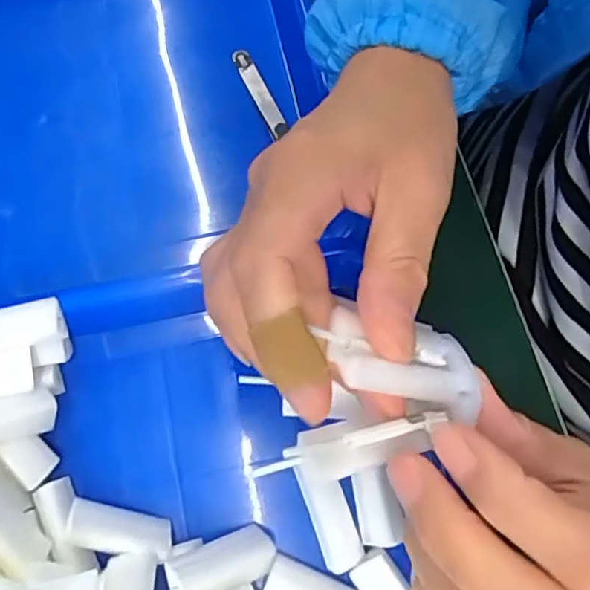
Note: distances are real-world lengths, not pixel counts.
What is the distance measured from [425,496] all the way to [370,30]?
0.170m

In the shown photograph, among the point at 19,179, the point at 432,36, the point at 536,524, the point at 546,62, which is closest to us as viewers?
the point at 536,524

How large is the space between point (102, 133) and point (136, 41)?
0.222ft

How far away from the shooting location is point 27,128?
320 mm

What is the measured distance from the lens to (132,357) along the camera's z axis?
0.970ft

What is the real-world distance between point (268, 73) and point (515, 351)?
0.673ft

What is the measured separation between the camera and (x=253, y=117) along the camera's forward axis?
0.326 m

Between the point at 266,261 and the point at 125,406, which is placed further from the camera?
the point at 125,406

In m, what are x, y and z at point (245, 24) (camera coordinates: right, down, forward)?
(-0.032, -0.170, 0.344)

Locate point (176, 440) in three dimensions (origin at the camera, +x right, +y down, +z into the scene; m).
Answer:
(-0.059, 0.068, 0.287)

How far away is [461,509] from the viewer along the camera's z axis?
0.590 ft

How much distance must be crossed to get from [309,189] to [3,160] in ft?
0.736

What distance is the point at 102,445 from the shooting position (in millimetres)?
288

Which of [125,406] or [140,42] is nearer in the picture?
[125,406]

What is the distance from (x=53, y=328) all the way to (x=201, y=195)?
0.106 meters

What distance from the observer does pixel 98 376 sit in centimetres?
29.3

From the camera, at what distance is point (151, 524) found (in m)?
0.272

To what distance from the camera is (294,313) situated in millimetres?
167

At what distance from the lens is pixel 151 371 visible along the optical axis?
29.6 centimetres

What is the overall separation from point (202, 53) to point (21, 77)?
0.111 metres

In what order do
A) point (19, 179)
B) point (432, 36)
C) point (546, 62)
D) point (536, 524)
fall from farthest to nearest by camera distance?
point (19, 179) → point (546, 62) → point (432, 36) → point (536, 524)

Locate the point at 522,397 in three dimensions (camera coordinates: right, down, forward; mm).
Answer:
(112, 49, 316)
